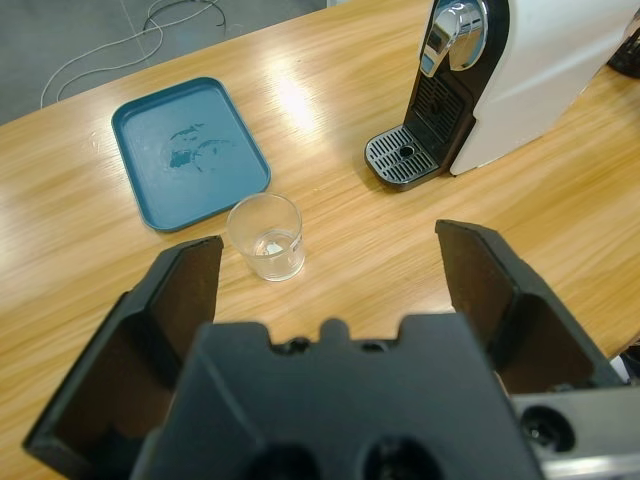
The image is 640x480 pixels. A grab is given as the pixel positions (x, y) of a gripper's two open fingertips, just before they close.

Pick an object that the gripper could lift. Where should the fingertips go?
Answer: [[229, 251], [306, 221]]

